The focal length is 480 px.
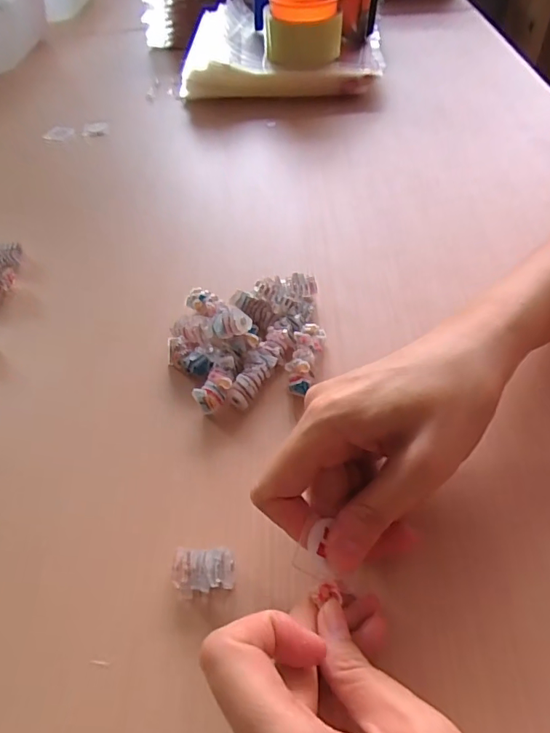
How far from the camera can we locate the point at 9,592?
235 mm

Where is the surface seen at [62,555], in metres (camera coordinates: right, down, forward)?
(-0.109, 0.097, 0.246)

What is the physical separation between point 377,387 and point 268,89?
47.6 centimetres

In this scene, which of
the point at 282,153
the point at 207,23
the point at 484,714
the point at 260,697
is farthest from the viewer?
the point at 207,23

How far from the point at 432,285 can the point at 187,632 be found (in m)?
0.276

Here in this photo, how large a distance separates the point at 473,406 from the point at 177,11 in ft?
2.347

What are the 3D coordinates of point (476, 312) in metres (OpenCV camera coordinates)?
(0.093, -0.025, 0.222)

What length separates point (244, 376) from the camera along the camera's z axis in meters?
0.274

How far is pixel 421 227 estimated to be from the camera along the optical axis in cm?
41.0

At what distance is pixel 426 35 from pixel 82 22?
56.2cm

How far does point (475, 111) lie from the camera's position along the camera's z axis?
528mm

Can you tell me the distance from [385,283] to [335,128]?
0.241 m

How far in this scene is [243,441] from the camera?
266 mm

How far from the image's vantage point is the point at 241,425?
271mm

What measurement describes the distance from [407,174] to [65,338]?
0.337 meters

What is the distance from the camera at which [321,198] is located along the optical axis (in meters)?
0.439

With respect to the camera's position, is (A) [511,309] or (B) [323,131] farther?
(B) [323,131]

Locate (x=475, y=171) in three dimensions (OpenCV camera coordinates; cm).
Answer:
(18.8, -18.2, 45.2)

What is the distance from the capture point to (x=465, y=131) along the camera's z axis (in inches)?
19.98

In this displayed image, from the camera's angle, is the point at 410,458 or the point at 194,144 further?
the point at 194,144

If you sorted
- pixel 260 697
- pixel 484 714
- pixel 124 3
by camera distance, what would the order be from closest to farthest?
pixel 260 697 → pixel 484 714 → pixel 124 3

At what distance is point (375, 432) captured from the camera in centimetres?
19.7

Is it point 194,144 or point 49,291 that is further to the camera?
point 194,144
